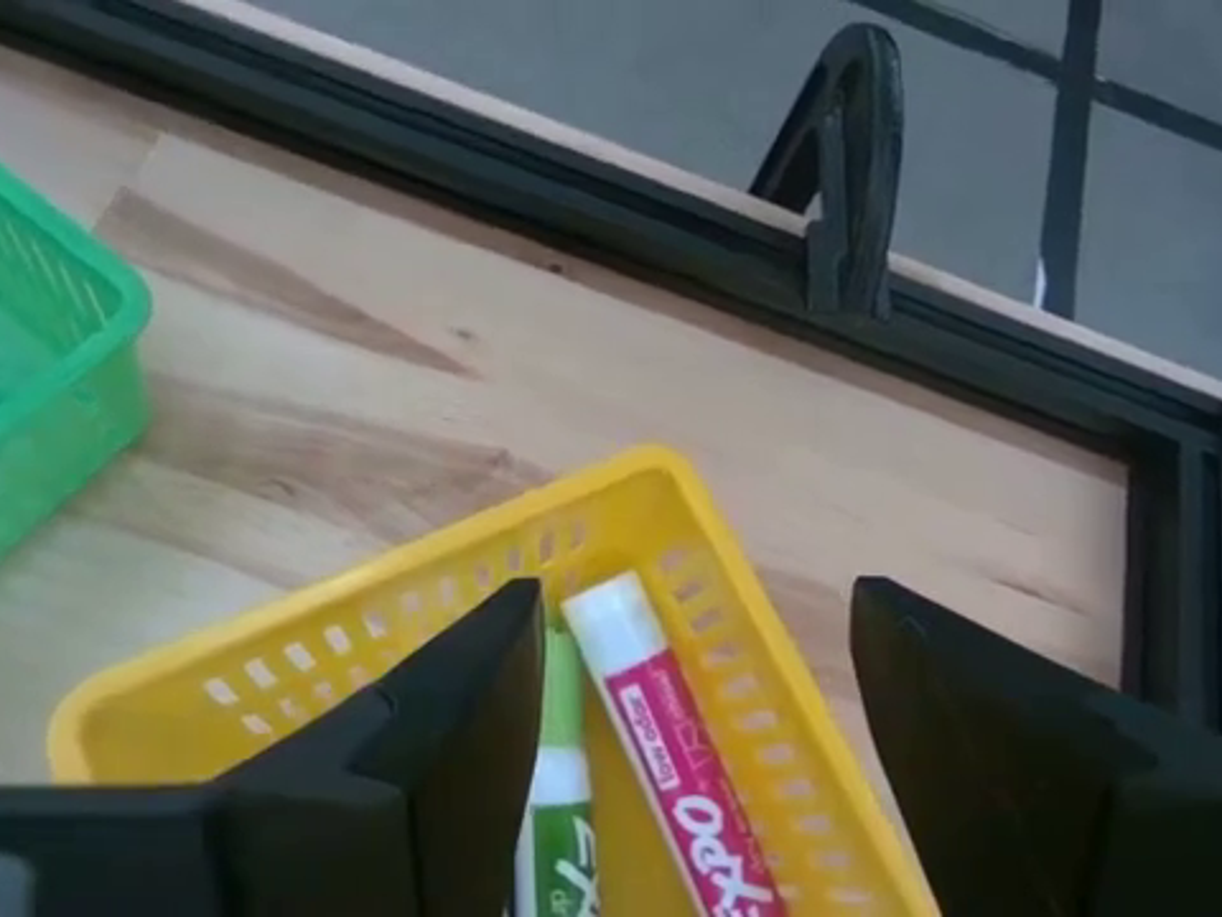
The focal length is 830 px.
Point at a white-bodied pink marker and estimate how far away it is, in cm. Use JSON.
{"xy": [612, 622], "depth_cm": 17.6}
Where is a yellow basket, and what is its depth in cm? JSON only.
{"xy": [199, 701], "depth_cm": 14.1}
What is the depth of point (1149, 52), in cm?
174.3
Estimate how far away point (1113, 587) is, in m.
0.235
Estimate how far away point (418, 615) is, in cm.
15.7
